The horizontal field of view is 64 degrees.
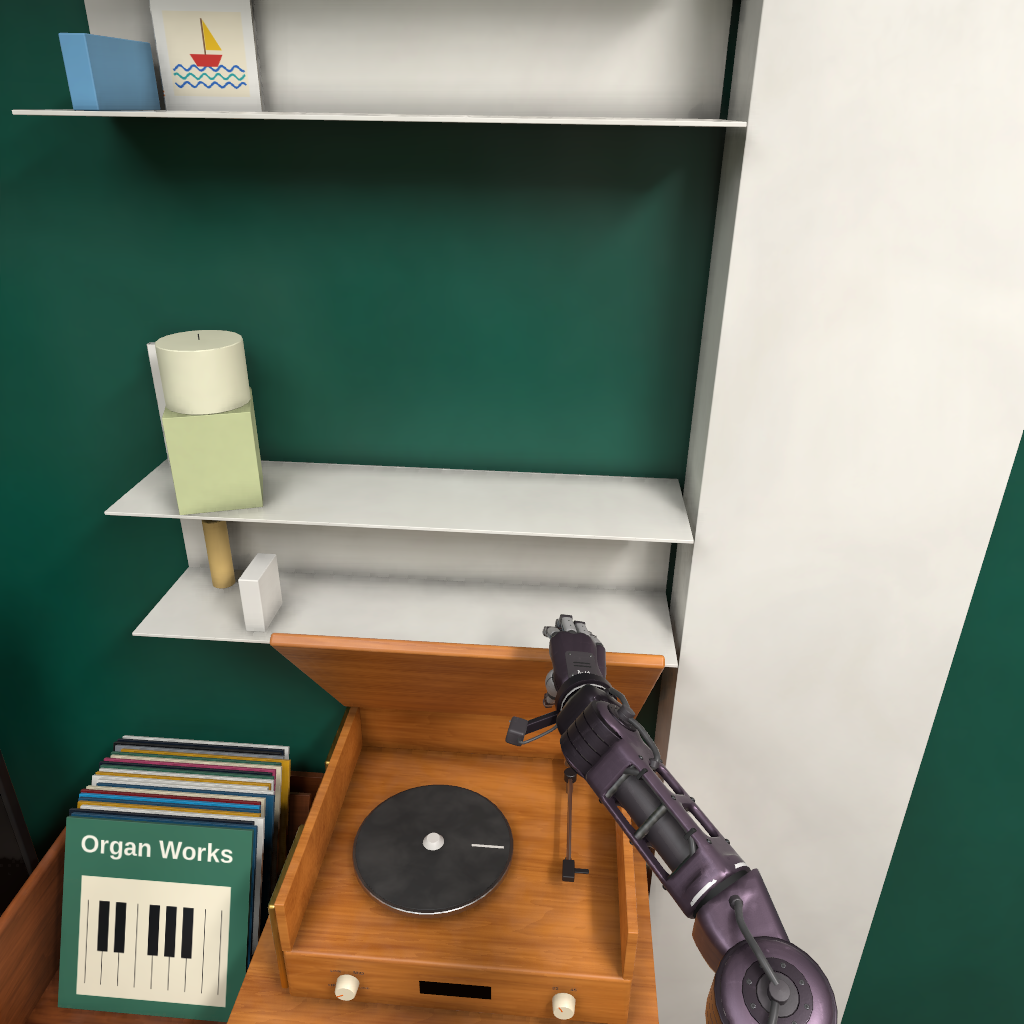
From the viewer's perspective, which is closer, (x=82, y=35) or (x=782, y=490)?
(x=82, y=35)

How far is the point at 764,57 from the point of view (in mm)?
876

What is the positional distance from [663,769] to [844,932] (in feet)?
3.12

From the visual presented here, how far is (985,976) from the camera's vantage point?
5.536ft

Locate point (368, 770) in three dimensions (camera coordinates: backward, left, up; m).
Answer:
(-1.439, 0.251, -0.453)

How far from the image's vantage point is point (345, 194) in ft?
3.64

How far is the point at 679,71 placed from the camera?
3.318ft

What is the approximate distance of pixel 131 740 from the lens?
4.947ft

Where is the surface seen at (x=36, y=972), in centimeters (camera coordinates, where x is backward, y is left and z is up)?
(-135.1, 78.1, -75.7)

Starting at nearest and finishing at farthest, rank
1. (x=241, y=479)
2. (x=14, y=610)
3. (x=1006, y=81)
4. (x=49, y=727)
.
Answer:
1. (x=1006, y=81)
2. (x=241, y=479)
3. (x=14, y=610)
4. (x=49, y=727)

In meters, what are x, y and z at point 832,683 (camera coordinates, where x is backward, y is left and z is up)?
(-1.224, -0.477, -0.255)

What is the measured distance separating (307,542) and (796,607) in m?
0.77

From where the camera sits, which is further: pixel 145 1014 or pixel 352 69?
pixel 145 1014

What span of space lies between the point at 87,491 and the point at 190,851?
609mm

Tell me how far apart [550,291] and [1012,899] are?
1462 mm

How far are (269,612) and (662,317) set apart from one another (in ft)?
2.36

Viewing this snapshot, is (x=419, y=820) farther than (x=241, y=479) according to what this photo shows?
Yes

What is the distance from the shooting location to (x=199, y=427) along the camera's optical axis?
1.07 m

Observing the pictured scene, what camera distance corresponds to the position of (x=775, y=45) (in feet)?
2.86

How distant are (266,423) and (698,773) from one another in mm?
879

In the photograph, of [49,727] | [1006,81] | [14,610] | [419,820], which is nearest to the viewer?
[1006,81]

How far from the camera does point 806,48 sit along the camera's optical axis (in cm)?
87.0

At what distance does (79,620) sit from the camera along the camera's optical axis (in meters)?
1.47
